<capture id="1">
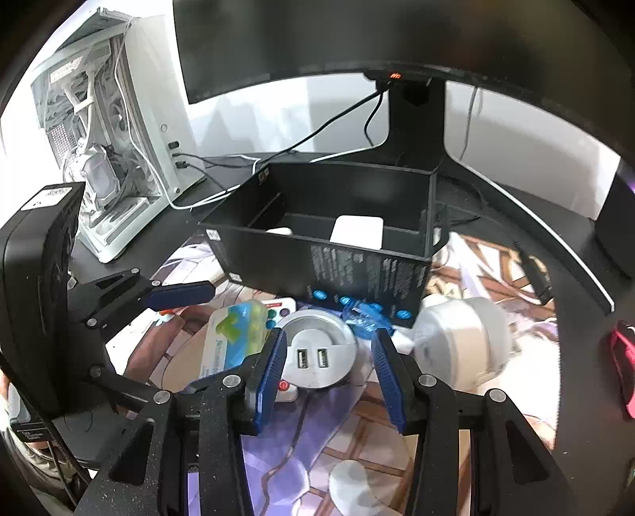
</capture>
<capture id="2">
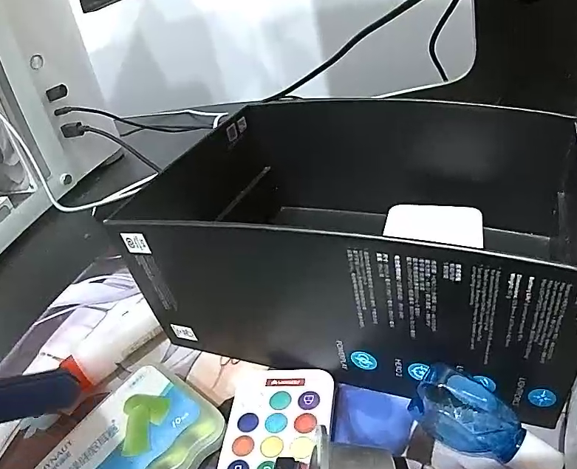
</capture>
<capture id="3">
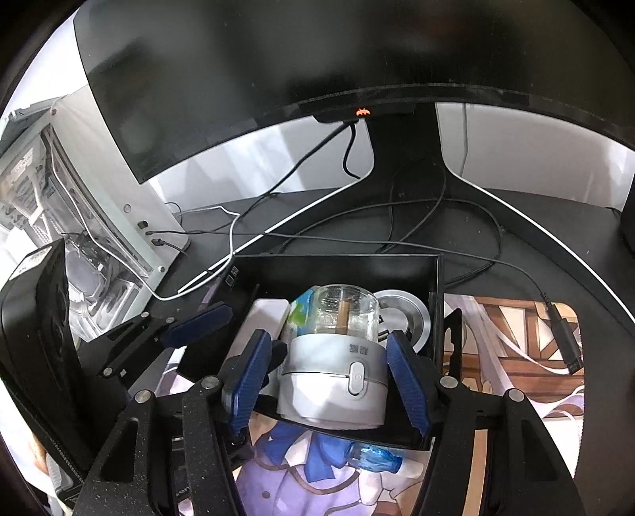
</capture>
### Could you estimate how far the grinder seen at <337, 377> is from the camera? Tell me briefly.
The grinder seen at <337, 377> sits about 4 in away.

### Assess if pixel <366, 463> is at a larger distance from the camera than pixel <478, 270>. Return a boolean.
false

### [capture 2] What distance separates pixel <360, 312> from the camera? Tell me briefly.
Depth: 6 in.

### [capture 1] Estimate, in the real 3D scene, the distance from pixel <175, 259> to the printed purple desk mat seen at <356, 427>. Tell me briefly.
Just about 11 in.

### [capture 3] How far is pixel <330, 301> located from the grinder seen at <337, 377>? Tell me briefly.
roughly 2 in

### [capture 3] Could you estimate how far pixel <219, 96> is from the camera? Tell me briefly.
Its depth is about 5 in.

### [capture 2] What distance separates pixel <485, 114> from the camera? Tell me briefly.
Roughly 8 in from the viewpoint.

